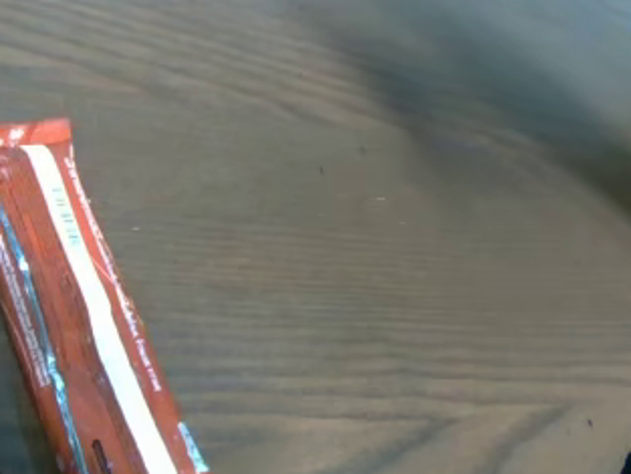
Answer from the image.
Prompt: Guess how far pixel 9,212 is from the lens.
Response: Approx. 24.2 centimeters

Prompt: From the camera, how far is pixel 454,37?
Response: Approx. 52.5 centimeters

Prompt: Depth check: is pixel 35,230 in front of pixel 500,418 from the camera's point of view?
Response: Yes

Prompt: Along the viewing direction, how far away is pixel 482,198?
Response: Approx. 41.9 centimeters

Prompt: How far do you reckon pixel 500,418 is from pixel 482,198?
Response: Approx. 14.9 centimeters

Prompt: What's farther from the viewpoint: pixel 81,206 or pixel 125,21?
Response: Pixel 125,21

